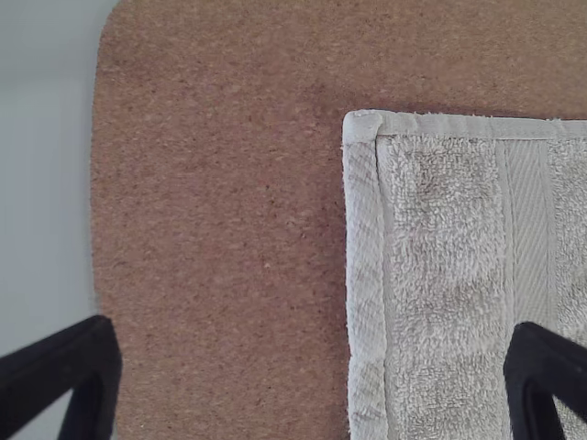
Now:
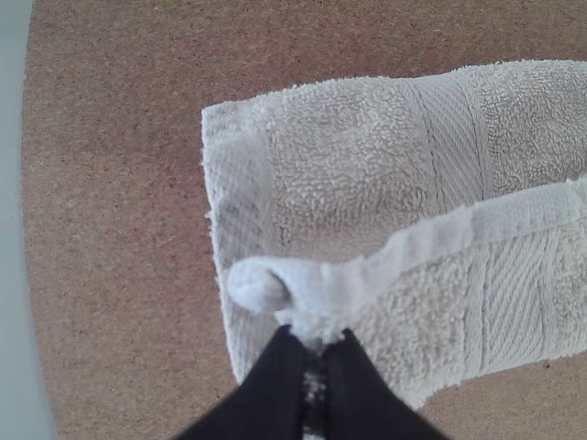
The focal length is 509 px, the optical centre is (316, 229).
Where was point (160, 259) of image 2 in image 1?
out of view
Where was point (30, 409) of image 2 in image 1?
out of view
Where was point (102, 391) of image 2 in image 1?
out of view
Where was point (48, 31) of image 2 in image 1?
[122, 268]
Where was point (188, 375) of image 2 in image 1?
out of view
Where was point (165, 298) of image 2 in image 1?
out of view
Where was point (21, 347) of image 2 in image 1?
out of view
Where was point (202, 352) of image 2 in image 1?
out of view
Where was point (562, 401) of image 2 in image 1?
out of view
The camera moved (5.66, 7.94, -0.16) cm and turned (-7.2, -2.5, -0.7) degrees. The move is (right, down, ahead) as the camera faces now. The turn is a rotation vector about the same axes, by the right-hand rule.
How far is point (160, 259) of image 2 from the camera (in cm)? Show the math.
Match in image 1: out of view, so can't triangulate
Estimated depth ≈ 18.9 cm
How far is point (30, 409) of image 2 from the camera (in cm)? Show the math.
Match in image 1: out of view, so can't triangulate
Estimated depth ≈ 19.3 cm
